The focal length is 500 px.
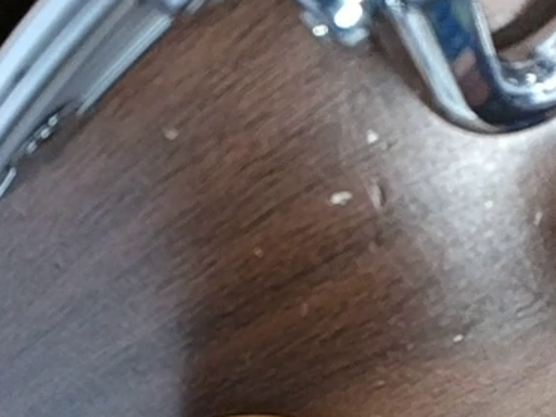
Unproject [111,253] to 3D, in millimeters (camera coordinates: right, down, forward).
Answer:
(-27, 7, 77)

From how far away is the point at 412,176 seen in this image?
0.070 metres

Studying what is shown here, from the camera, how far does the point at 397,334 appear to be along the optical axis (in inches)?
3.15

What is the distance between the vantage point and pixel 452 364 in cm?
8.2

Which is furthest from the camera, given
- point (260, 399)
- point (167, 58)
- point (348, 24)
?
point (260, 399)

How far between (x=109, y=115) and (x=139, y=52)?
12mm

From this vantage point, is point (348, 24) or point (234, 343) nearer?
point (348, 24)

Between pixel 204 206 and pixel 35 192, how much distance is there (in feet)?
0.092

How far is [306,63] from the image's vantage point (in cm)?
6.5

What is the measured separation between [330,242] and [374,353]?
2.3 cm

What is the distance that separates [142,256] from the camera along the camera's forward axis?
77mm

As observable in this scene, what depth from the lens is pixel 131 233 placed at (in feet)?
0.247

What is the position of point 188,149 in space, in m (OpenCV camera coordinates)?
(-0.013, -0.008, 0.070)

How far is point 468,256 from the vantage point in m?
0.074

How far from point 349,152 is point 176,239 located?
0.029 m

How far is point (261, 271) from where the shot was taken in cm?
7.7

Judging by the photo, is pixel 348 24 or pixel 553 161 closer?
pixel 348 24

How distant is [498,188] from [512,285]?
0.057 ft

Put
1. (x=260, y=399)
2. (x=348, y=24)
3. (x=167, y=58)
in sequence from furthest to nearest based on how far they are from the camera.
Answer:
1. (x=260, y=399)
2. (x=167, y=58)
3. (x=348, y=24)

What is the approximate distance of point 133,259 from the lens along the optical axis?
7.7 centimetres

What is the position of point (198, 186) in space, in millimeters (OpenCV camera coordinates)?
(-11, -3, 72)

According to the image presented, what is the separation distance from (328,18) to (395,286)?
0.164ft
